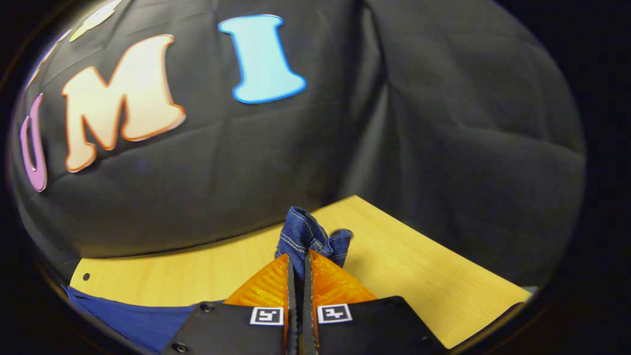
The depth of the tabletop @ (413, 274) is 26.0 cm.
The depth of the surface at (336, 239) is 16.2 cm.
The depth of the surface at (257, 143) is 37.0 cm.
